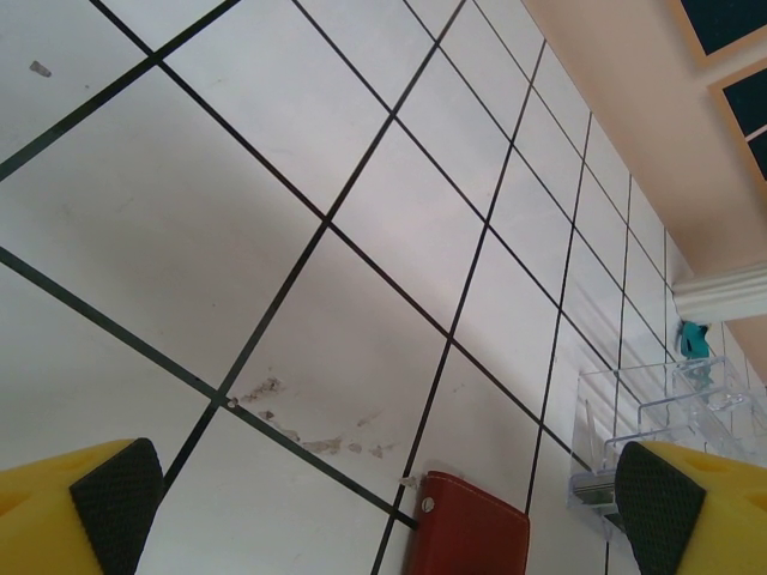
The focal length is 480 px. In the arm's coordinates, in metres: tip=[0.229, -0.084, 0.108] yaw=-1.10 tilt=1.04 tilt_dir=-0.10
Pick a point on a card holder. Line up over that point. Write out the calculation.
Card holder: at (470, 530)
Going straight down, the gripper lands at: (188, 462)
Offset right in the image ~ 0.139 m
Offset up in the image ~ -0.031 m
Image right, in the arm's axes = (cos(yaw), sin(yaw)) = (cos(-1.10), sin(-1.10)) = (0.454, -0.891)
Image up, in the arm's axes = (-sin(yaw), cos(yaw)) = (0.891, 0.454)
Move = offset right * image right + offset up * image up = 0.139 * (0.454, -0.891) + (-0.031) * (0.891, 0.454) = (0.035, -0.138) m
Target = tip + move = (0.229, -0.084) + (0.035, -0.138) = (0.264, -0.222) m
Distance to move = sqrt(0.035**2 + (-0.138)**2) = 0.142 m
Lined up before the move (within 0.02 m)? 0.142 >= 0.02, so no
